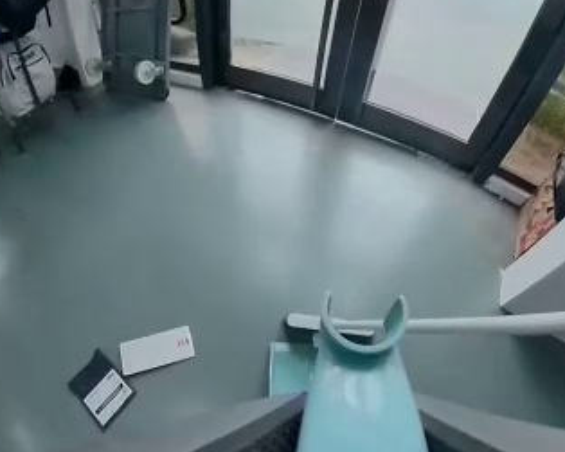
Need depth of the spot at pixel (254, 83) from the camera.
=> Looks like 163.8 cm.
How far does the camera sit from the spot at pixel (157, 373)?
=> About 68.1 cm from the camera.
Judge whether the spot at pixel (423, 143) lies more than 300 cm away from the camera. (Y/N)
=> N.
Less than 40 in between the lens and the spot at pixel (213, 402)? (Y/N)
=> Y.
